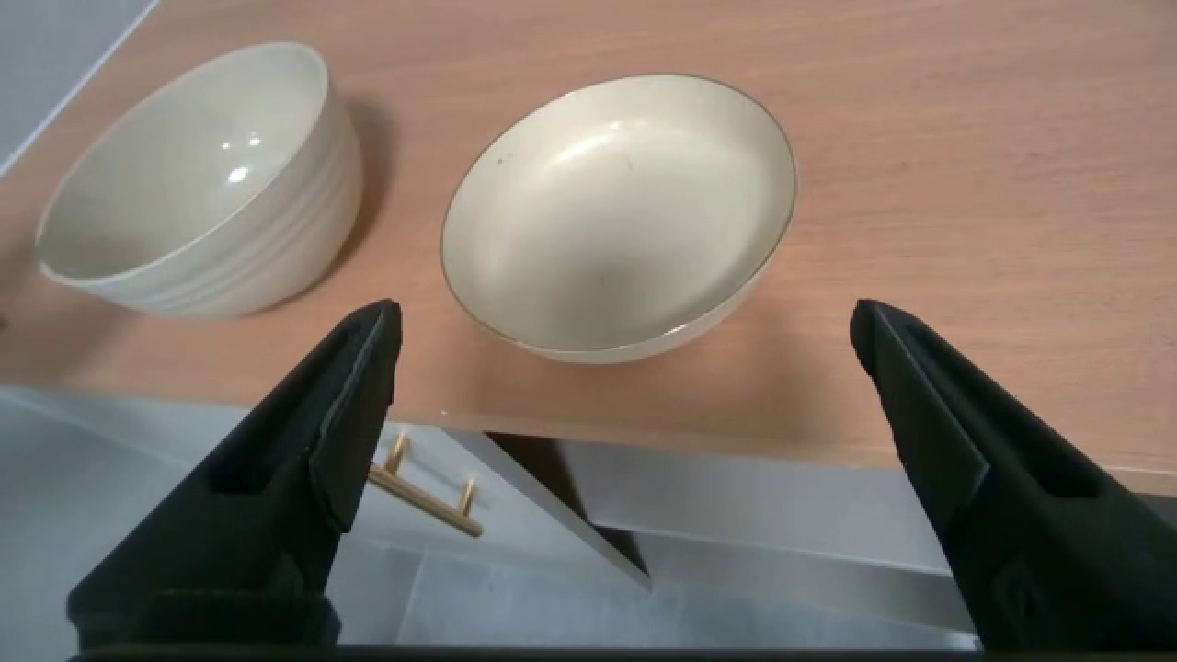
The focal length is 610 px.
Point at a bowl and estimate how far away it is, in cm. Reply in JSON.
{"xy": [618, 217], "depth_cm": 28.1}
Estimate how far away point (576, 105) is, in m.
0.297
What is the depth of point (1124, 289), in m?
0.200
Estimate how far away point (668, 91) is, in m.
0.285
